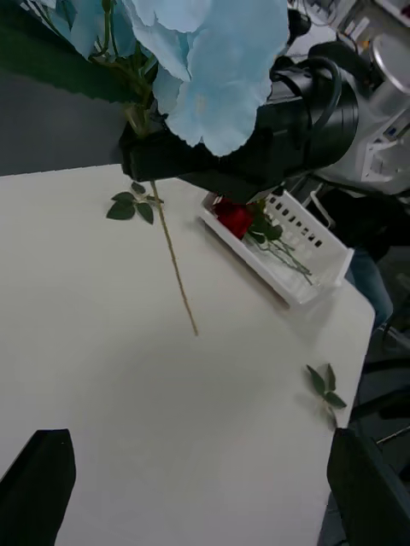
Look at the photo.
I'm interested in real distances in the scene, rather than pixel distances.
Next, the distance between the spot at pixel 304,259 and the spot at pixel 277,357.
0.38 m

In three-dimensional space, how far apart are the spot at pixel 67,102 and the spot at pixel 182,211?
2.17 m

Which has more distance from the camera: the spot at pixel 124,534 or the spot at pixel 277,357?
the spot at pixel 277,357

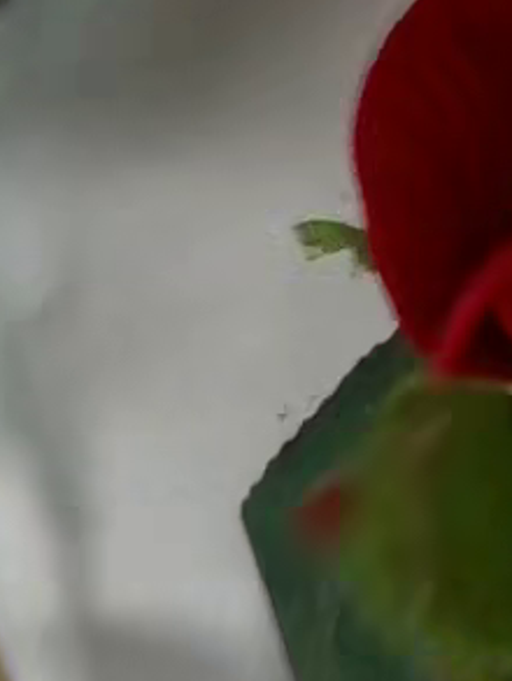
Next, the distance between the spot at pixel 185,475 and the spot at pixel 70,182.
0.04 m

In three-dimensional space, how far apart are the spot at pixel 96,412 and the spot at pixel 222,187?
0.03 m

